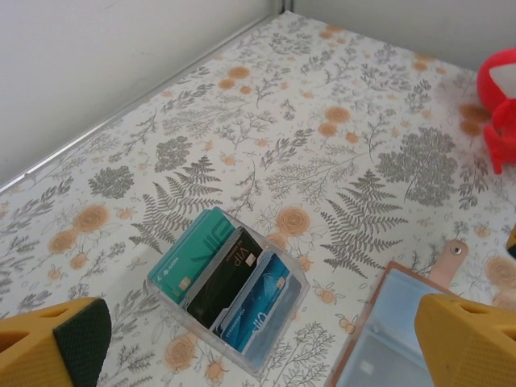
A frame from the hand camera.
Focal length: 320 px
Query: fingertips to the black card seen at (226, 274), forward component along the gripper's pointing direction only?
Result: 16.5 centimeters.
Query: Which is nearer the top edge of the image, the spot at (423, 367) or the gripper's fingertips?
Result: The gripper's fingertips.
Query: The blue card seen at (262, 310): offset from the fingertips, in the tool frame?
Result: 0.4 centimeters to the right, 15.3 centimeters down and 15.0 centimeters forward.
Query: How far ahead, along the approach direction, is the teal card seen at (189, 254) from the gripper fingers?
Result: 17.2 centimeters.
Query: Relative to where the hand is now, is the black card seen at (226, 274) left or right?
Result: Left.
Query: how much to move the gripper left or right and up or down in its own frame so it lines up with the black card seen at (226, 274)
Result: 3.0 centimeters to the left and 12.3 centimeters down.
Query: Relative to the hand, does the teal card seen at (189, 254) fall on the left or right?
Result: Left.
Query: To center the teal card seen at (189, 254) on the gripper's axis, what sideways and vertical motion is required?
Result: 6.4 centimeters to the left and 10.6 centimeters down.
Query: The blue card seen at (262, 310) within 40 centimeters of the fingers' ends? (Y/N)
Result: Y.
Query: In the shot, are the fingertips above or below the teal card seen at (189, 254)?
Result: Below.
